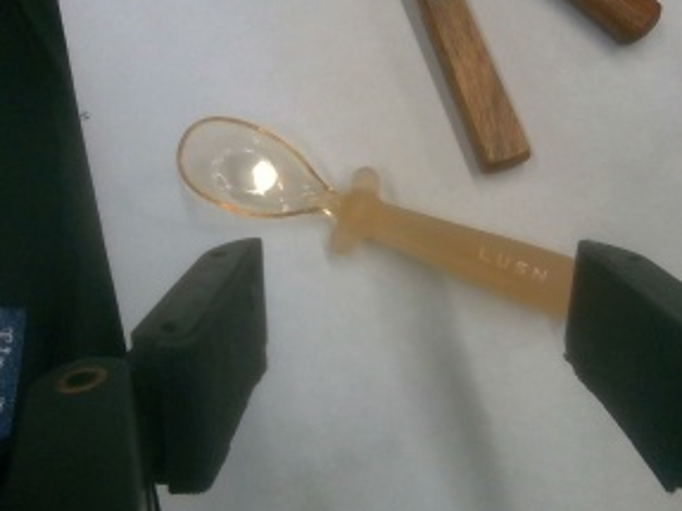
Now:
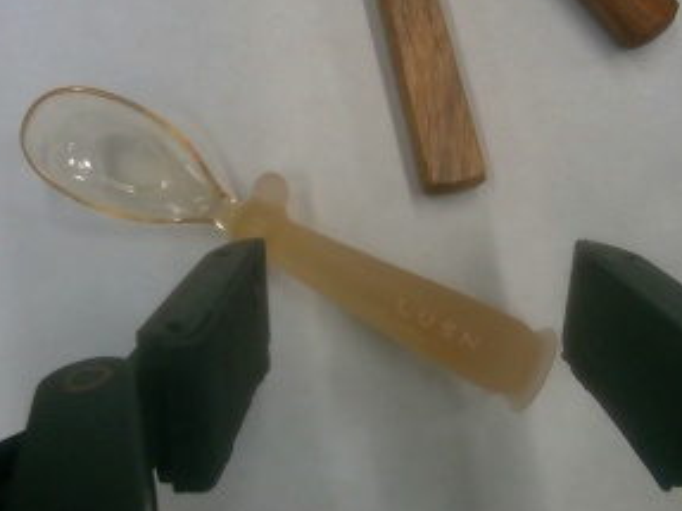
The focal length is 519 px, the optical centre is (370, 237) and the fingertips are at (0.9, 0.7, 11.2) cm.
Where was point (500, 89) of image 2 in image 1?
[529, 86]
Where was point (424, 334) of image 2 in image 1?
[503, 274]
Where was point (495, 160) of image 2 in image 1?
[535, 139]
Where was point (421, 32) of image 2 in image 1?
[466, 49]
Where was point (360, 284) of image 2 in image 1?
[447, 242]
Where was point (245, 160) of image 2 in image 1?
[339, 161]
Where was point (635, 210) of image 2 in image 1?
[652, 168]
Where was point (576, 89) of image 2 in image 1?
[589, 79]
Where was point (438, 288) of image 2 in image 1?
[507, 240]
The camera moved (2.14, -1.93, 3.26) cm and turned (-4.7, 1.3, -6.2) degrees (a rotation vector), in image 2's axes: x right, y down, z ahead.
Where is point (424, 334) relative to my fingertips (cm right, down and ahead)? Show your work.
Match in image 1: (503, 274)
Lens distortion: small
Without the rotation = (503, 274) rotated by (4.7, -1.3, 6.2) degrees = (488, 245)
Disparity in y = 245 - 334 = -89 px
Pixels from centre = 245 - 237 = 8 px
Depth = (focal length * move down - pixels from centre * move ahead) / disparity = (519 * (-1.93) - 8 * 3.26) / (-89) = (-1001.67 - 26.08) / (-89) = -1027.75 / (-89) = 11.5 cm
Right of the camera = (x - centre x) * depth / focal length = (424 - 370) * 11.5 / 519 = 1.2 cm
Down from the camera = (y - centre y) * depth / focal length = (334 - 237) * 11.5 / 519 = 2.1 cm
From the fingertips = (right, down, depth) - fingertips = (1.2, 2.1, 11.5) - (0.9, 0.7, 11.2) = (0.3, 1.4, 0.3) cm
Would closing now pinch that exact spot? maybe
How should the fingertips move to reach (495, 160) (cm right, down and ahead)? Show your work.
Match in image 1: (535, 139)
Lens distortion: small
Without the rotation = (535, 139) rotated by (4.7, -1.3, 6.2) degrees = (537, 113)
Disparity in y = 113 - 160 = -47 px
Pixels from centre = 113 - 237 = -124 px
Depth = (focal length * move down - pixels from centre * move ahead) / disparity = (519 * (-1.93) - (-124) * 3.26) / (-47) = (-1001.67 - (-404.24)) / (-47) = -597.43 / (-47) = 12.7 cm
Right of the camera = (x - centre x) * depth / focal length = (495 - 370) * 12.7 / 519 = 3.1 cm
Down from the camera = (y - centre y) * depth / focal length = (160 - 237) * 12.7 / 519 = -1.9 cm
From the fingertips = (right, down, depth) - fingertips = (3.1, -1.9, 12.7) - (0.9, 0.7, 11.2) = (2.2, -2.6, 1.5) cm
Would closing now pinch that exact spot? no
